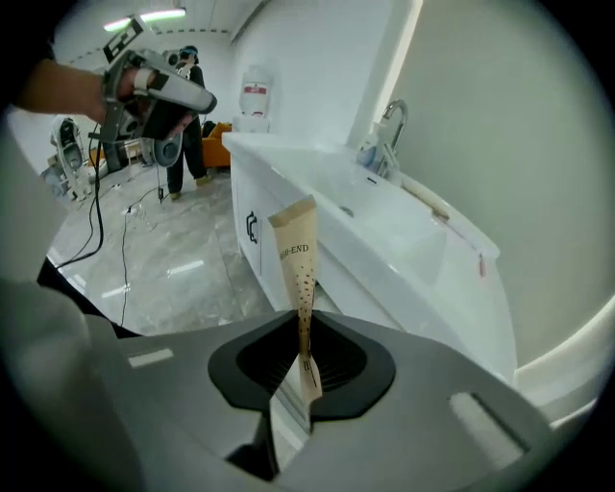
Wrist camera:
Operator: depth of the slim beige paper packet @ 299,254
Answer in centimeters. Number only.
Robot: 11.4
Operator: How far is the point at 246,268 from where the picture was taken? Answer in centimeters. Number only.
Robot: 92.7
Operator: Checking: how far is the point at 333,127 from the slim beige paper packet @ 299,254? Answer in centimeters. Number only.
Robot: 81.2
